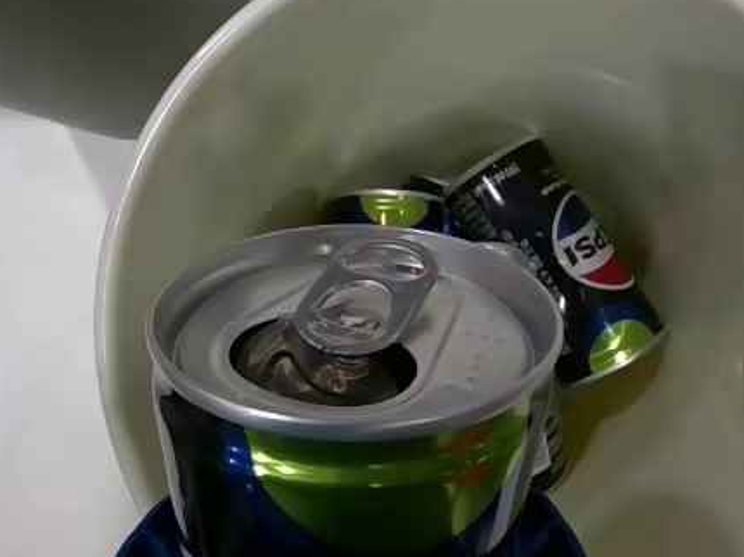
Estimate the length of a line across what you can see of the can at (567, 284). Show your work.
True span: about 10.3 cm
Edge pixels: (484, 161), (623, 366)
Span in pixels = sqrt((623 - 484)^2 + (366 - 161)^2) = 248 px
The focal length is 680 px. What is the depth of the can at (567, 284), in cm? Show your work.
Depth = focal length * true span / span in pixels = 680 * 10.3 / 248 = 28.2 cm
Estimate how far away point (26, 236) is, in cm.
43.8
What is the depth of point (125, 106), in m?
0.360
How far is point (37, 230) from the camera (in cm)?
43.7
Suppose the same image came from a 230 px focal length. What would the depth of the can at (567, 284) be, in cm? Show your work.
Depth = focal length * true span / span in pixels = 230 * 10.3 / 248 = 9.6 cm
